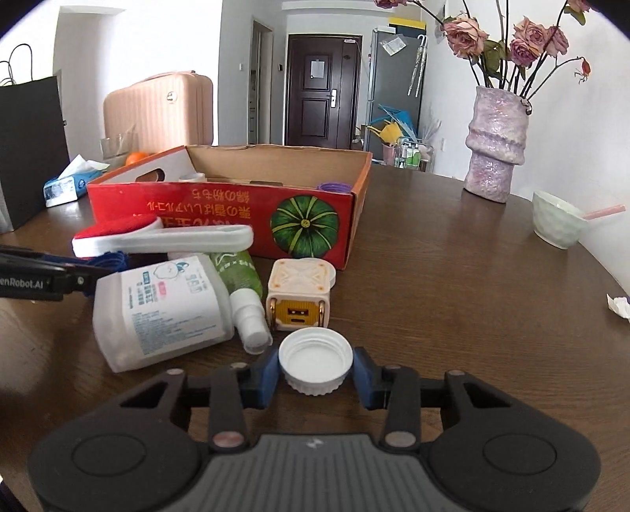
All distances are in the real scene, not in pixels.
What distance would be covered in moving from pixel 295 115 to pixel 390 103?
7.351ft

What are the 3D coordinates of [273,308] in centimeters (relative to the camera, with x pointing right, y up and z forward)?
(-2.8, -1.6, 18.1)

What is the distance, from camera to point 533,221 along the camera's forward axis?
400 mm

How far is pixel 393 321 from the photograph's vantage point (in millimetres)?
211

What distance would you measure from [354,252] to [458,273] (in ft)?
0.361

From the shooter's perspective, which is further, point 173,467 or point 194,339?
point 194,339

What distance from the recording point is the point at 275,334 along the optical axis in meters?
0.190

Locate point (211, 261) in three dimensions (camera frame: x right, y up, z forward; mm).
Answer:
(-73, 15, 190)

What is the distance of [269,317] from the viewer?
0.185 metres

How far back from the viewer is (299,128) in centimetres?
441.2

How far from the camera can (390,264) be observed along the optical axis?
27.7cm

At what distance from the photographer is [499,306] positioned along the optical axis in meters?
0.231

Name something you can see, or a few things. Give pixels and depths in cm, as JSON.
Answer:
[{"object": "small cream cube toy", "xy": [299, 295], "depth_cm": 17.9}, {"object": "purple vase", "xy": [496, 154], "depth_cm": 46.9}, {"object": "green spray bottle", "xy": [240, 292], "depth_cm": 18.4}, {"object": "white cap", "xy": [315, 360], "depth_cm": 14.3}, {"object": "white bottle", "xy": [165, 311], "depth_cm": 14.6}, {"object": "pale bowl", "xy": [557, 219], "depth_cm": 34.0}]

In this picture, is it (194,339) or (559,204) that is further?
(559,204)

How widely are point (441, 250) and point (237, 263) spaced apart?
22.5 centimetres

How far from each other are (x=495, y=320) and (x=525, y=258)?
0.174 meters

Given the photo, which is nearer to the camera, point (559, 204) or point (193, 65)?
point (559, 204)

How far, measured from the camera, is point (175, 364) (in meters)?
0.164
